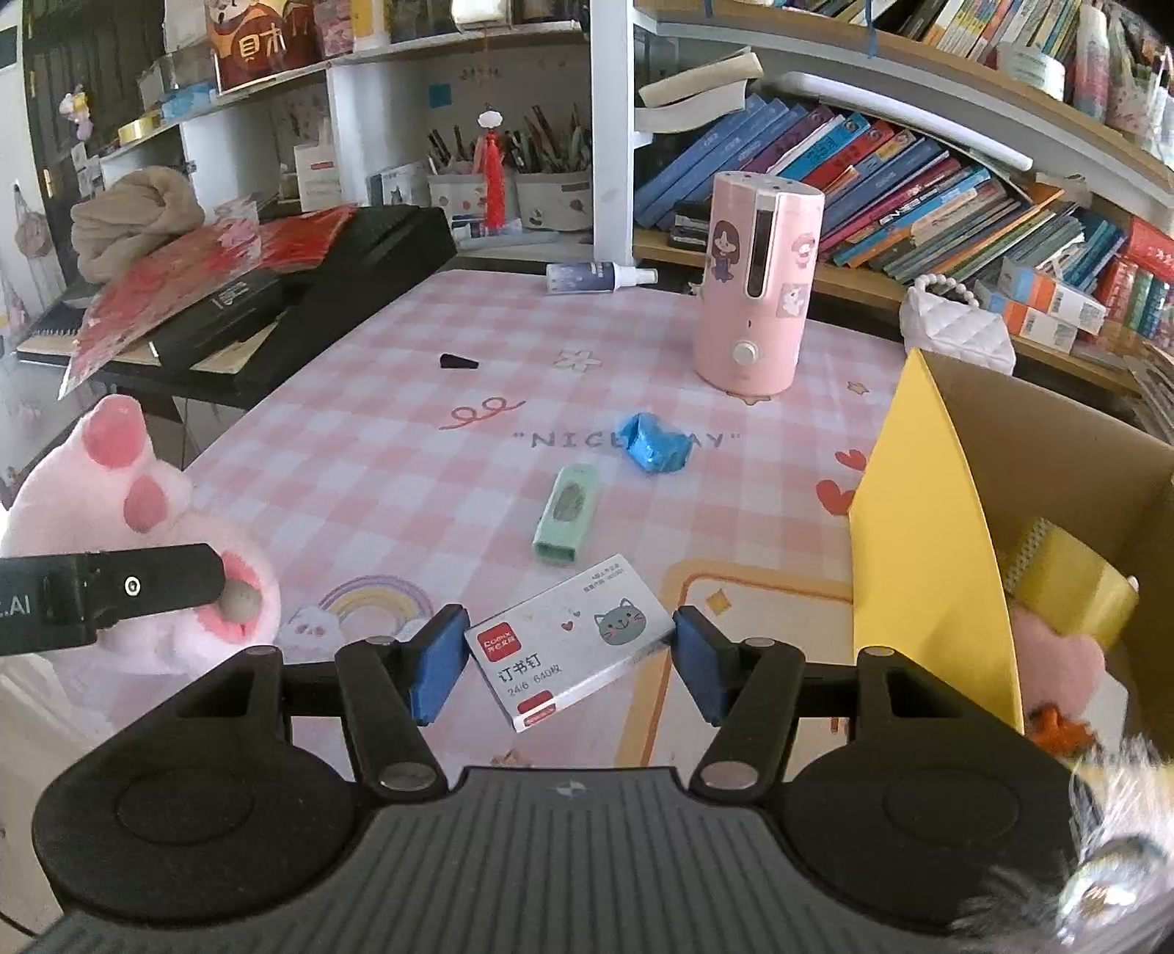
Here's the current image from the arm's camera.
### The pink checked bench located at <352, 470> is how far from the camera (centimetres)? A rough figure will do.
36 centimetres

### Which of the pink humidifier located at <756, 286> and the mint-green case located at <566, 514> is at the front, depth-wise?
The mint-green case

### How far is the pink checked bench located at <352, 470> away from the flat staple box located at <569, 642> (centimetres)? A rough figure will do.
27 centimetres

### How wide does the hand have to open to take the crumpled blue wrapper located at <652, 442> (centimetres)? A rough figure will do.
3 centimetres

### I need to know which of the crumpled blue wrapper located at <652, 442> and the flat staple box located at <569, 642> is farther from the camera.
The crumpled blue wrapper

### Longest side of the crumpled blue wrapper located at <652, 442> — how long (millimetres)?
50 millimetres

